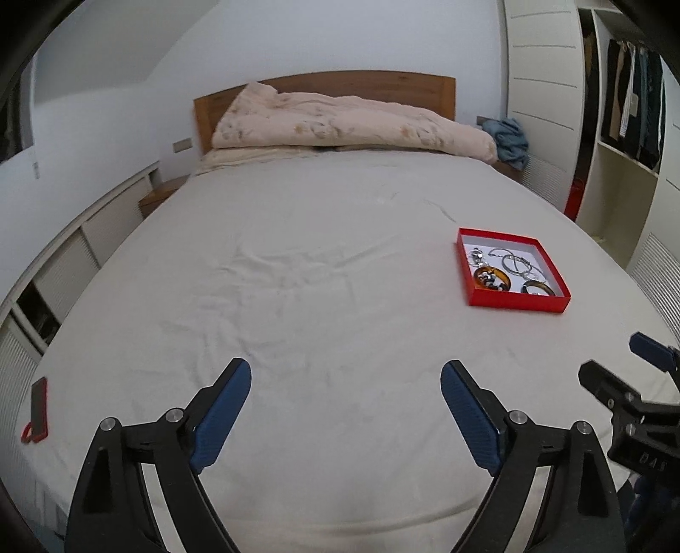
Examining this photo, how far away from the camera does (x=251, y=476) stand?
8.83 inches

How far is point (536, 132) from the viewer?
118.9 centimetres

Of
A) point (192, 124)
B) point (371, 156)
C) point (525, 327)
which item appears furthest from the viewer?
point (192, 124)

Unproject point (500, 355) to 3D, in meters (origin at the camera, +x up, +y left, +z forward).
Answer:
(-0.097, -0.227, 0.326)

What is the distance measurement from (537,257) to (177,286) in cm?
80.9

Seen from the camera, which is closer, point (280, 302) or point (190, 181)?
point (280, 302)

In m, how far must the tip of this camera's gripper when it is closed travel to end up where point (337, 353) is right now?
0.23

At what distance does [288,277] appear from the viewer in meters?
0.48

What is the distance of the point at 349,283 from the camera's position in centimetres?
46.4

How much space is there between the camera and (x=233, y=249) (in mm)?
578

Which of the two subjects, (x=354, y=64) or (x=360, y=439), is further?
(x=354, y=64)

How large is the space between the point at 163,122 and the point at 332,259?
1.97m

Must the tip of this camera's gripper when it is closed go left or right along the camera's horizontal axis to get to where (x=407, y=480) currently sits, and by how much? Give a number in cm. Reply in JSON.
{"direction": "right", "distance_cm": 6.7}

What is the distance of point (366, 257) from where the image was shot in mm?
521

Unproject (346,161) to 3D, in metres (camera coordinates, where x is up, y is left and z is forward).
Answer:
(0.598, -0.008, 1.120)

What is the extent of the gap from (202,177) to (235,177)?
1.099ft

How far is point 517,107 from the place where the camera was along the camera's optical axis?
1274 millimetres

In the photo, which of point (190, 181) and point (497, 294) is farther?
point (190, 181)

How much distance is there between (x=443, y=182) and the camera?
87.6 centimetres

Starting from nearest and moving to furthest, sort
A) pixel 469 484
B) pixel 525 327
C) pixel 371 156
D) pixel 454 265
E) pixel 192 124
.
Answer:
pixel 469 484 < pixel 525 327 < pixel 454 265 < pixel 371 156 < pixel 192 124

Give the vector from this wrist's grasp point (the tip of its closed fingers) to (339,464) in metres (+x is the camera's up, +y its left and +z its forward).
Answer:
(-0.156, 0.005, 0.108)

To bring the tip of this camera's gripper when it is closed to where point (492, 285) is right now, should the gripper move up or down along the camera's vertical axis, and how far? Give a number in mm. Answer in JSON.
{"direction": "up", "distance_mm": 41}

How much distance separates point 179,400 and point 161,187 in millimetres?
1923

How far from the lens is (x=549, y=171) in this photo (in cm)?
120.2

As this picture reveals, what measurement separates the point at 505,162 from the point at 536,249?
4.563 feet

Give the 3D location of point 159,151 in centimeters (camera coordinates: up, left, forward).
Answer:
(108.6, 146.3, 146.5)

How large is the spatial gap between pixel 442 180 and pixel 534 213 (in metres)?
0.37
